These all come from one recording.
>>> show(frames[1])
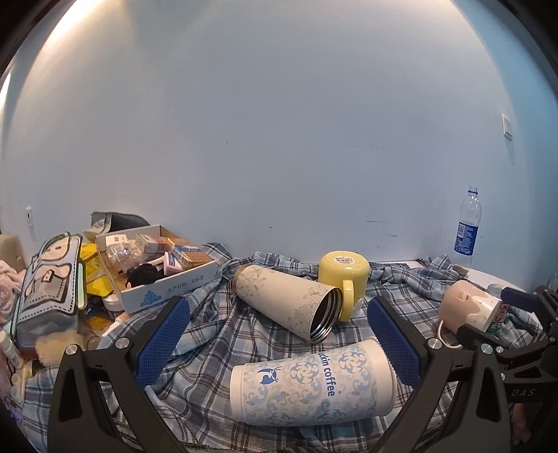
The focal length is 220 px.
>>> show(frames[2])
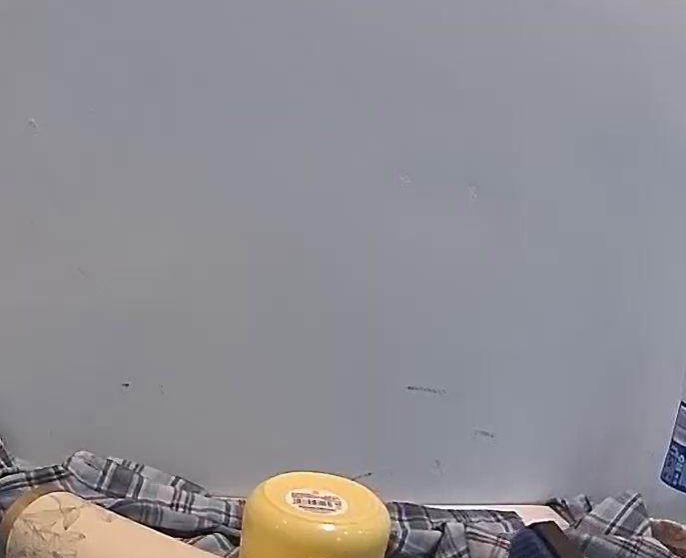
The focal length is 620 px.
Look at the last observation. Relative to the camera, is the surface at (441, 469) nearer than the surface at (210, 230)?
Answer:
Nope.
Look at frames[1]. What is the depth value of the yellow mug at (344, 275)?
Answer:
11.9 inches.
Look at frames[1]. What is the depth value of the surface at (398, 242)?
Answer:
20.5 inches.
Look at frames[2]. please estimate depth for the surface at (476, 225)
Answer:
21.0 inches.
